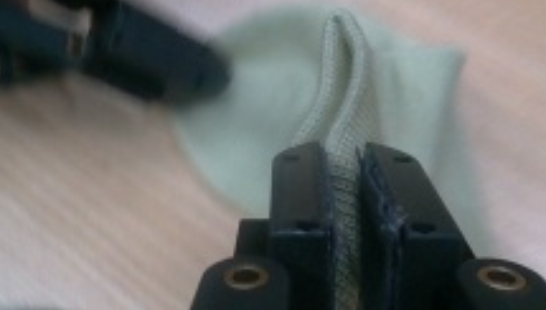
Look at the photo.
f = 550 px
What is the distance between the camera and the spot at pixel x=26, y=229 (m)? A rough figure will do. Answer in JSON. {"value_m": 0.18}
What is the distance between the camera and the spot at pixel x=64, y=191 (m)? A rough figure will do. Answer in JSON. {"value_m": 0.18}
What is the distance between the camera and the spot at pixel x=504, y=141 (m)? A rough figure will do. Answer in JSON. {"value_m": 0.18}
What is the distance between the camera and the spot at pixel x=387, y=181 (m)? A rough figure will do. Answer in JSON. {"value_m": 0.09}
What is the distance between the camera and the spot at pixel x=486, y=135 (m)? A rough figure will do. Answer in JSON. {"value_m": 0.18}
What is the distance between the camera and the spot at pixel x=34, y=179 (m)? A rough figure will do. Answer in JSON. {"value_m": 0.18}
